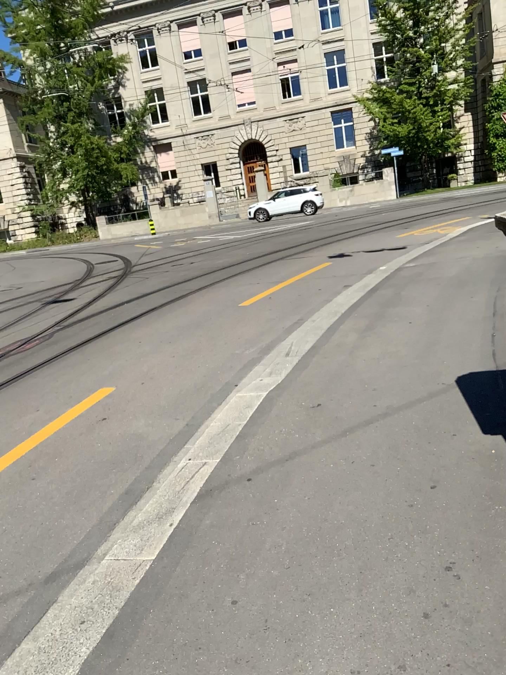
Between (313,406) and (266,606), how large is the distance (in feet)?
5.60

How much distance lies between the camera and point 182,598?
203 cm

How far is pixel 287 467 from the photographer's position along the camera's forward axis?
2.83 metres

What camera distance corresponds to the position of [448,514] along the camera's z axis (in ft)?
7.28

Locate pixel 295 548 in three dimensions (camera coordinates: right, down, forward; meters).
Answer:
(0.16, 0.83, 2.19)

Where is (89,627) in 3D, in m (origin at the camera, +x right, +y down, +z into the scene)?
(-0.58, 1.03, 1.98)

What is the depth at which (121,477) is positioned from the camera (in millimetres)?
3082

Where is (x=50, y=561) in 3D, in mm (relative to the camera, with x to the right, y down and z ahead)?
(-927, 1027, 2551)

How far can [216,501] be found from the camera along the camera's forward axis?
2648 mm

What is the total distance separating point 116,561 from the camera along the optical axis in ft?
7.70

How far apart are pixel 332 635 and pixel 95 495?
5.41ft

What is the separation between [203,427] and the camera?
344 cm

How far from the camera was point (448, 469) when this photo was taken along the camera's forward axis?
253 centimetres

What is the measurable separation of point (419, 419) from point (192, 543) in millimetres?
1450

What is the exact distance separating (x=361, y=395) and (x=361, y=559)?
1.63m

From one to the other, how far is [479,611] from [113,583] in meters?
1.34

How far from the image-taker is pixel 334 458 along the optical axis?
2822 millimetres
